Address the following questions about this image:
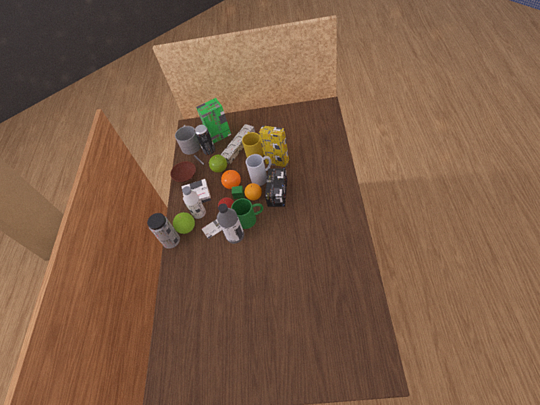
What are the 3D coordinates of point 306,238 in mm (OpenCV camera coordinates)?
(129, 127, 1297)

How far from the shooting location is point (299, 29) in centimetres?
151.8

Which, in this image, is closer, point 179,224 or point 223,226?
point 223,226

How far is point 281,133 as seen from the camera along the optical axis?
135.2 cm

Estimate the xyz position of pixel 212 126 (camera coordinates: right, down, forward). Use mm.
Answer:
(-243, -319, 1556)

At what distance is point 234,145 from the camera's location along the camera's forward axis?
1.55 metres

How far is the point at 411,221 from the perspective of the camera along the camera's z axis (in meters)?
2.21

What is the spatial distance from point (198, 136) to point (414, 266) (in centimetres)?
137.6

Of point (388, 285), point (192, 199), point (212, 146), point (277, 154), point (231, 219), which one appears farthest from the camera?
point (388, 285)

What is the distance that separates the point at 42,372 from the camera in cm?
113.2

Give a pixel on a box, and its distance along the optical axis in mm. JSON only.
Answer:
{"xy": [214, 119], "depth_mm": 1536}

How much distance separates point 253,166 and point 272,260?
394mm

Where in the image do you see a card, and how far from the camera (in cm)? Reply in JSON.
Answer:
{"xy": [212, 229], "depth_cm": 137.4}

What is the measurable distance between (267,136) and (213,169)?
0.893 feet

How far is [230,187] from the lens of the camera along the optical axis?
143.4 cm

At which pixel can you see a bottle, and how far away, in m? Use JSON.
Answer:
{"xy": [230, 224], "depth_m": 1.223}

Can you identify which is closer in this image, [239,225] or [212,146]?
[239,225]

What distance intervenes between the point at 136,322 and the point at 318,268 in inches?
40.19

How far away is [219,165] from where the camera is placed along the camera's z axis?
147.7 cm

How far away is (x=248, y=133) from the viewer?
150.1cm
